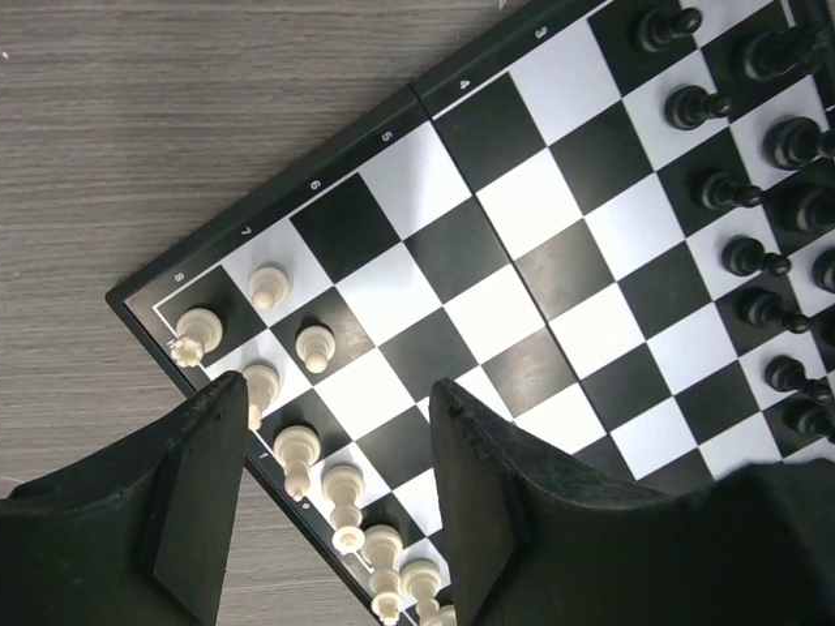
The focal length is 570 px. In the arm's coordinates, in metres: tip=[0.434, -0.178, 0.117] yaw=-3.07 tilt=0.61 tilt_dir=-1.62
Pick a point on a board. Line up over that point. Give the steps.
Board: at (489, 234)
Spot straight below the gripper: (323, 308)
Gap right in the picture ~ 0.065 m
Gap up in the picture ~ 0.029 m
Picture right, in the arm's axes = (cos(yaw), sin(yaw)) = (cos(-3.07), sin(-3.07)) = (-0.997, -0.072)
Picture up, in the arm's axes = (-sin(yaw), cos(yaw)) = (0.072, -0.997)
Move = gap right * picture right + gap up * picture up = 0.065 * (-0.997, -0.072) + 0.029 * (0.072, -0.997) = (-0.063, -0.034) m
New position = tip + move = (0.434, -0.178) + (-0.063, -0.034) = (0.371, -0.212) m
Length of the move = sqrt((-0.063)**2 + (-0.034)**2) = 0.072 m
Lined up already (within 0.02 m)? 0.072 >= 0.02, so no
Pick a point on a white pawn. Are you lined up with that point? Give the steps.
White pawn: at (298, 449)
Spot straight below the gripper: (323, 308)
Gap right in the picture ~ -0.011 m
Gap up in the picture ~ -0.058 m
Picture right, in the arm's axes = (cos(yaw), sin(yaw)) = (cos(-3.07), sin(-3.07)) = (-0.997, -0.072)
Picture up, in the arm's axes = (-sin(yaw), cos(yaw)) = (0.072, -0.997)
Move = gap right * picture right + gap up * picture up = -0.011 * (-0.997, -0.072) + (-0.058) * (0.072, -0.997) = (0.007, 0.059) m
New position = tip + move = (0.434, -0.178) + (0.007, 0.059) = (0.441, -0.119) m
Length of the move = sqrt(0.007**2 + 0.059**2) = 0.059 m
Lined up (within 0.02 m)? 0.059 >= 0.02, so no
